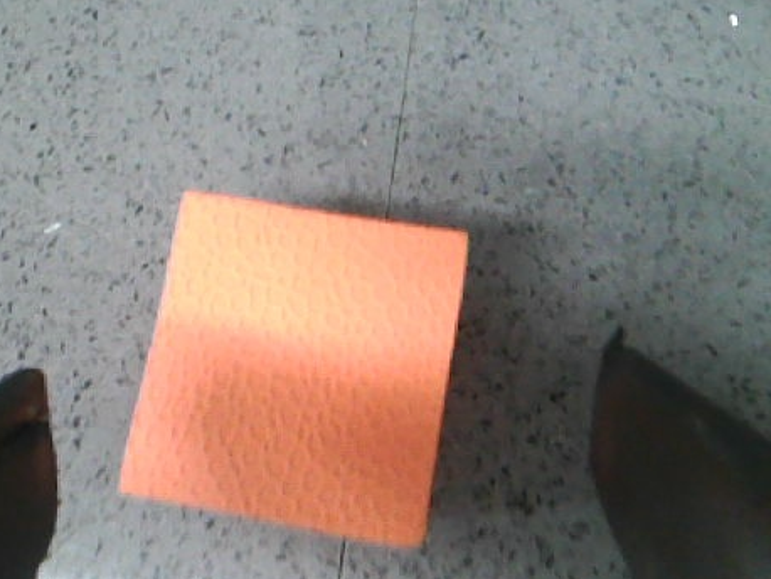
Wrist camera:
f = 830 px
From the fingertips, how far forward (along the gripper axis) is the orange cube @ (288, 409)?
0.036 m

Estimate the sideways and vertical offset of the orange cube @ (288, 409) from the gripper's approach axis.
0.007 m left, then 0.024 m down

